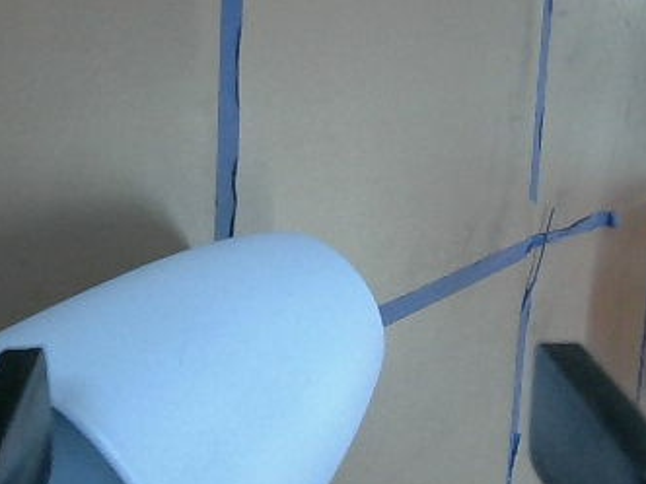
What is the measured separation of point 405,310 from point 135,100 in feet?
0.602

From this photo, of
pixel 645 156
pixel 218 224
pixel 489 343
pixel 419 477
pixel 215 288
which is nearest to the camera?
pixel 215 288

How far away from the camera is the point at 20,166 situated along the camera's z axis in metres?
0.214

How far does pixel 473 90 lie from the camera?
40.8cm

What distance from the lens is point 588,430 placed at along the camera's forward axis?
131mm

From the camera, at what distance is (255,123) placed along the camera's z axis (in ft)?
0.937

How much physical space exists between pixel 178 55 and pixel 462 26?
174 millimetres

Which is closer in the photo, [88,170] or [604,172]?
[88,170]

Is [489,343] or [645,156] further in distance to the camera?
[645,156]

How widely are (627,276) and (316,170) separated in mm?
390

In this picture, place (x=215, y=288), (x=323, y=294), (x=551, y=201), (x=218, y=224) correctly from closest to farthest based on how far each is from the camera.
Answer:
1. (x=215, y=288)
2. (x=323, y=294)
3. (x=218, y=224)
4. (x=551, y=201)

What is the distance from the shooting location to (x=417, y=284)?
39.6 cm

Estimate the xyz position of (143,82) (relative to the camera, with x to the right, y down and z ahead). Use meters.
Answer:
(-0.049, -0.043, 0.242)

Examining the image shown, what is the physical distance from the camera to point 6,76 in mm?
206

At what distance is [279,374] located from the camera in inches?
7.99

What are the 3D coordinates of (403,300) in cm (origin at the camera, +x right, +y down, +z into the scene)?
(3.3, 2.4, 38.7)

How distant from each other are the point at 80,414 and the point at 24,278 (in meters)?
0.069

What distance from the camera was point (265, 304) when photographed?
21.3 centimetres

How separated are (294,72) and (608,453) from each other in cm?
19.7

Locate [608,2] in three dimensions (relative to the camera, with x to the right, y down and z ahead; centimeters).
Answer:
(16.2, -13.7, 52.8)

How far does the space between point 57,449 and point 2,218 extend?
5.6 centimetres

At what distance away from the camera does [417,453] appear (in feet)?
1.391

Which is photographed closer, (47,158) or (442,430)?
(47,158)
